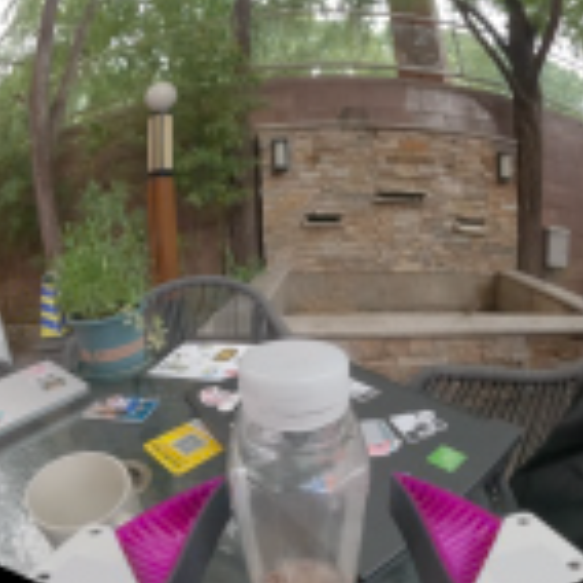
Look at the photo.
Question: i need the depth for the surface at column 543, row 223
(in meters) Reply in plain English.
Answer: Close to 3.02 meters.

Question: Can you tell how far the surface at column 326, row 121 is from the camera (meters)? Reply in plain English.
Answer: 3.10 meters from the camera.

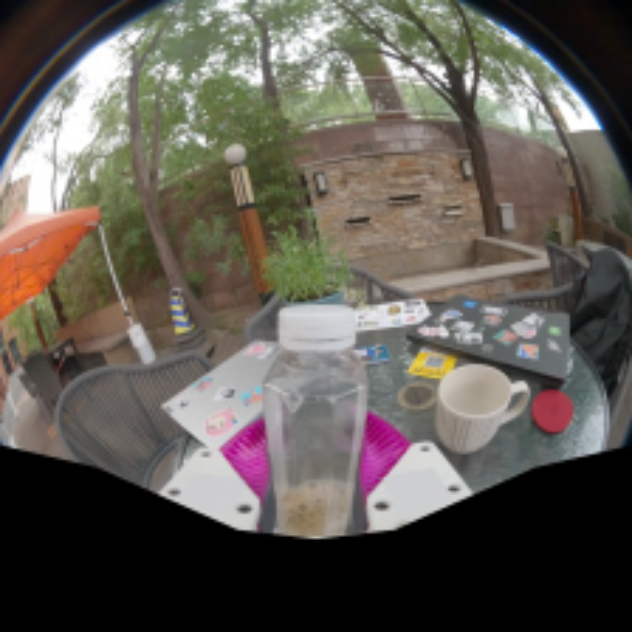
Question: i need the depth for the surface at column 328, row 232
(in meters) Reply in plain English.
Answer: Close to 3.18 meters.

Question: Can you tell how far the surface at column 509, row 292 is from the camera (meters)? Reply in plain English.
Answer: 1.56 meters from the camera.

